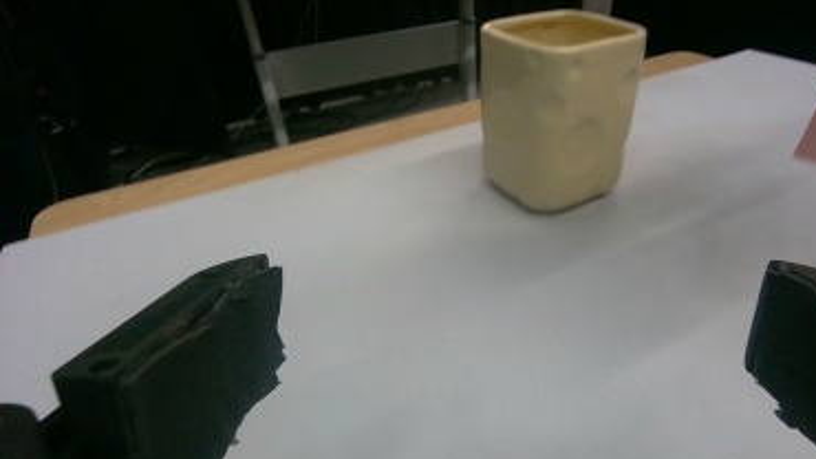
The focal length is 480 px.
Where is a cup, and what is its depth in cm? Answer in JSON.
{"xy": [563, 54], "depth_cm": 26.1}
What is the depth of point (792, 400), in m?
0.08
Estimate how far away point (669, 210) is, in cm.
33.3
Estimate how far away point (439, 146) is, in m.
0.42
